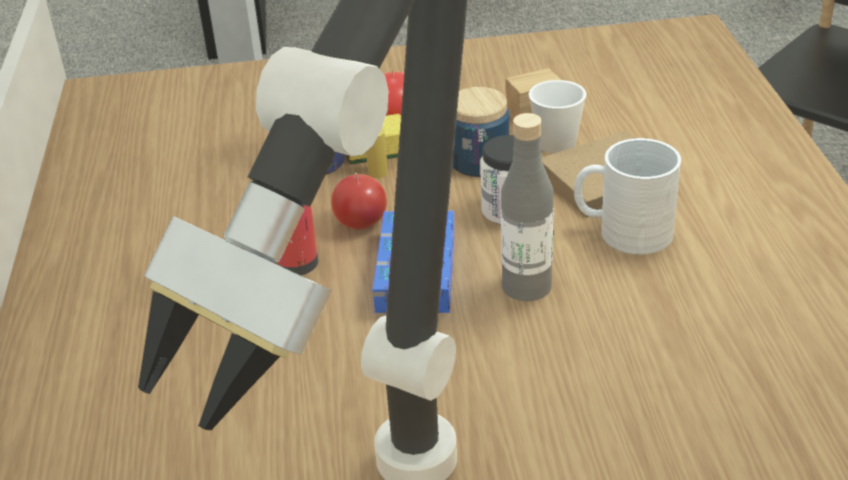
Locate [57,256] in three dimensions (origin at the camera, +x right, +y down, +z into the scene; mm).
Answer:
(-475, 21, 1491)

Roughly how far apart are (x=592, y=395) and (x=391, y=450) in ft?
0.781

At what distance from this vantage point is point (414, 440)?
1.121 metres

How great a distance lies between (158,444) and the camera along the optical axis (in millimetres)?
1210

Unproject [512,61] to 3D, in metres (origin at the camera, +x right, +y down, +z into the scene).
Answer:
(0.143, -0.289, 1.862)

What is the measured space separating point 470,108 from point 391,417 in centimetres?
56.0

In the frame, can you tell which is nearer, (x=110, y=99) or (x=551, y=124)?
(x=551, y=124)

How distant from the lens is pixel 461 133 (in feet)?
5.094

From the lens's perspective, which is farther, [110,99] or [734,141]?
[110,99]

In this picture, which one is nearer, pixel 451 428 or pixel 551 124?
pixel 451 428

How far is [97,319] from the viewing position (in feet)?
4.536

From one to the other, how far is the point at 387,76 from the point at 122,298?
1.697 feet

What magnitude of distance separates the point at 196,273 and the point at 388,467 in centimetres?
42.0

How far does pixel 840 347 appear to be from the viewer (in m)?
1.278

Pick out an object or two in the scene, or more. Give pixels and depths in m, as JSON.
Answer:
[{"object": "cup", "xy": [558, 113], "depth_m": 1.580}, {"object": "jar", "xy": [478, 126], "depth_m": 1.541}]

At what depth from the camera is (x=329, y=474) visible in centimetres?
116.4

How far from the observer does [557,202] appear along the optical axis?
153.3 cm

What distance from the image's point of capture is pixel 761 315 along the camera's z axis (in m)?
1.328
